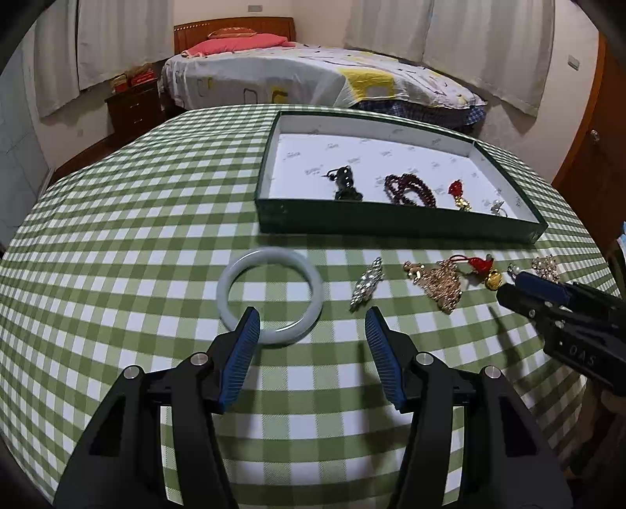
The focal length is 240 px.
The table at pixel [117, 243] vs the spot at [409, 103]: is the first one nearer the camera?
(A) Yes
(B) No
(A)
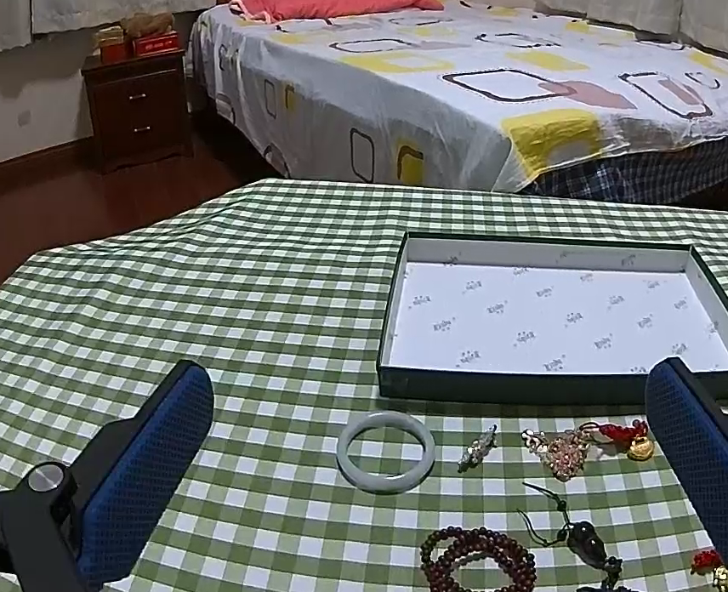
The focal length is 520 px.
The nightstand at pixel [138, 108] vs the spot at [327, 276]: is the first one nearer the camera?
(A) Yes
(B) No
(B)
